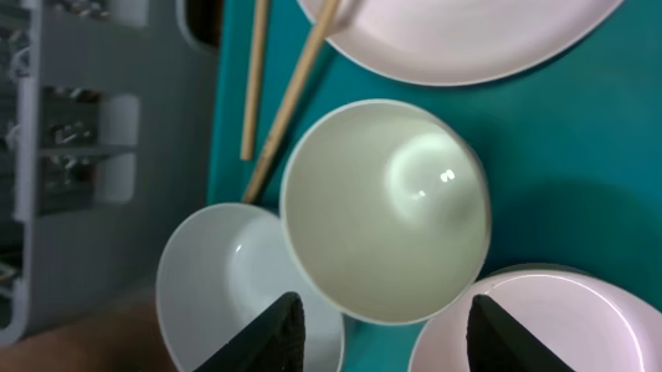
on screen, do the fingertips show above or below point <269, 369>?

In the picture, the fingertips are above point <269, 369>.

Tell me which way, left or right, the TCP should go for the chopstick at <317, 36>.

Easy: left.

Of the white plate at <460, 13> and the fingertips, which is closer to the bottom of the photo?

The fingertips are nearer the bottom of the photo than the white plate at <460, 13>.

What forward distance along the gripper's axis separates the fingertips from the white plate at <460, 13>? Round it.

About 14 cm along the axis.

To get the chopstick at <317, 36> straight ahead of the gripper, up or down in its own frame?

Go up.

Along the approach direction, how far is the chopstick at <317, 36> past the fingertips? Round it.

About 14 cm.

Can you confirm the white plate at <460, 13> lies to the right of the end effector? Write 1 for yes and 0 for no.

1

